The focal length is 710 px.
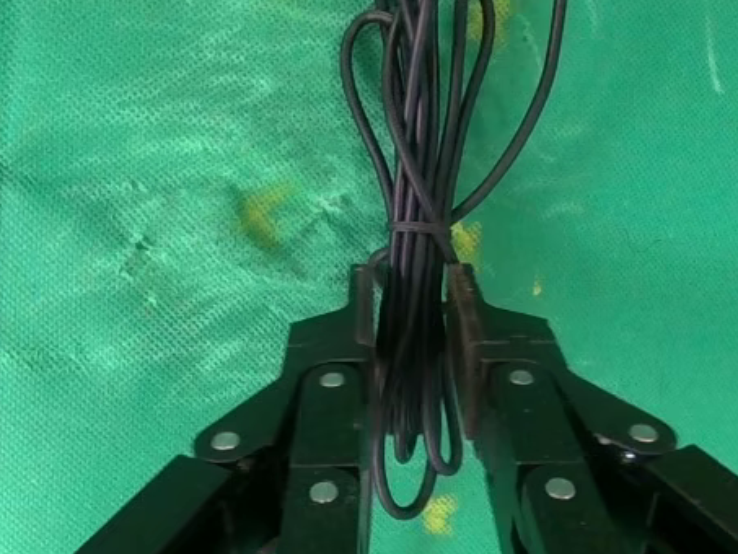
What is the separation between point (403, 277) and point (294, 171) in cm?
5.3

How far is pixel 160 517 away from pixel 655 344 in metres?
0.181

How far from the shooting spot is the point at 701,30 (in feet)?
0.681

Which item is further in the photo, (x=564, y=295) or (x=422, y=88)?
(x=564, y=295)

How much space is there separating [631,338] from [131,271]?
0.490 feet

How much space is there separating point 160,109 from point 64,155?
0.026 meters

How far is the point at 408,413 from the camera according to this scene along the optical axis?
157 mm

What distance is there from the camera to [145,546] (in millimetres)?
80

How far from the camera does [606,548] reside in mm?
78

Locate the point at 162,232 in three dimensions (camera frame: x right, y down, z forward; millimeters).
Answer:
(-53, -11, 181)

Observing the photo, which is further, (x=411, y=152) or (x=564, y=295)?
(x=564, y=295)

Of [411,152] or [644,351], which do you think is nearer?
[411,152]

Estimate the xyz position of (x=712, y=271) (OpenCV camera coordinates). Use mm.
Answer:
(109, -2, 223)

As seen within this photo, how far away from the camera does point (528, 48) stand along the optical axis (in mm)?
196

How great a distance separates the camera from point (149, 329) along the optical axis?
0.185 metres

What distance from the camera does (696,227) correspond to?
21.9cm

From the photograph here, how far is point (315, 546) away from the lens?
0.263ft

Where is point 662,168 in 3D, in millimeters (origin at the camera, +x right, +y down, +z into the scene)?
(88, -33, 213)

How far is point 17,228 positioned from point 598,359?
0.168m

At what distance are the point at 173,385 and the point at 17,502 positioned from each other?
5.0cm

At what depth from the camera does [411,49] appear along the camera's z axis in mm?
150
